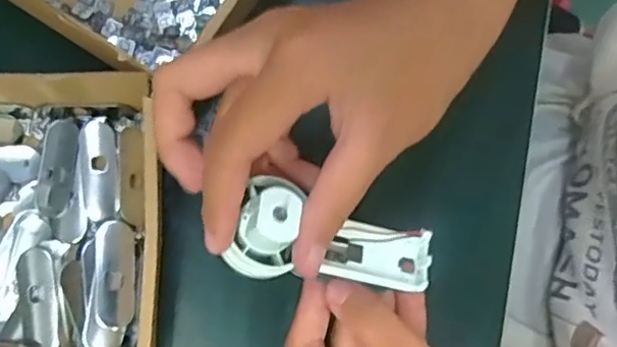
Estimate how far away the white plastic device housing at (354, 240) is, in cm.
25.5
